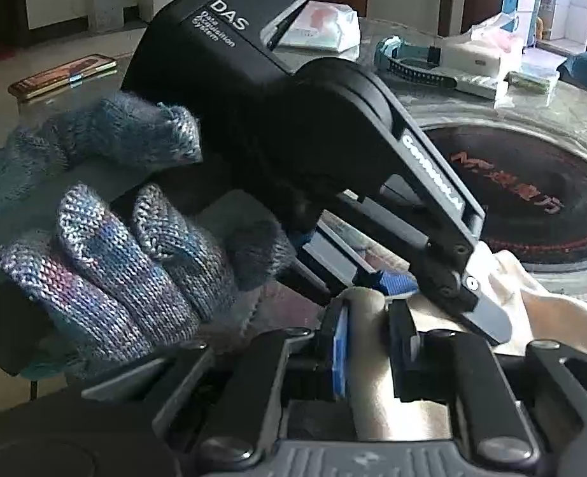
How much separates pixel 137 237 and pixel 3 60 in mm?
4453

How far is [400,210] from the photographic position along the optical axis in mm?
175

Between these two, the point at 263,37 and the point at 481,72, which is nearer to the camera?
the point at 263,37

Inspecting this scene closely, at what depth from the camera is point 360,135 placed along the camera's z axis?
5.76 inches

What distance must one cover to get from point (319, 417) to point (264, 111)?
130 mm

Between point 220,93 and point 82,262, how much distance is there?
2.81 inches

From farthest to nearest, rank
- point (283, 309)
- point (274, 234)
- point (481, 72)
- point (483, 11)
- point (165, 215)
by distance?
point (483, 11) > point (481, 72) > point (283, 309) > point (274, 234) > point (165, 215)

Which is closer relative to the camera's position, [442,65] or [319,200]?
[319,200]

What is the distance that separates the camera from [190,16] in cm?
14.6

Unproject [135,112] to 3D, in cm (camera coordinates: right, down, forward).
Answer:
(-4.8, -3.6, 13.3)

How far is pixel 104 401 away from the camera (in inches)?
2.68

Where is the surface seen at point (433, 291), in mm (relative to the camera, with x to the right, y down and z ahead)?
(58, 23, 192)

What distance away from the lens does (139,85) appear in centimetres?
16.3

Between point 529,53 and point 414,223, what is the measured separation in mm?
3629

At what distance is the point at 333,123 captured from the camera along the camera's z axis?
0.147 meters

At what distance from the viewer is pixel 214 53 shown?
14.7 centimetres

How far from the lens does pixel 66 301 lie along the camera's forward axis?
0.122 m

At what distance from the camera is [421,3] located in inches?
94.03

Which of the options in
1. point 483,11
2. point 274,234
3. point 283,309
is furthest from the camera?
point 483,11

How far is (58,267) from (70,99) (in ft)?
1.671

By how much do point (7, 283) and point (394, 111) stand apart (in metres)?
0.136

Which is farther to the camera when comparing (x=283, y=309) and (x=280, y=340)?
(x=283, y=309)

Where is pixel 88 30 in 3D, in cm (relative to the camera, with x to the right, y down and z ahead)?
(-206.4, -193.2, 395.4)
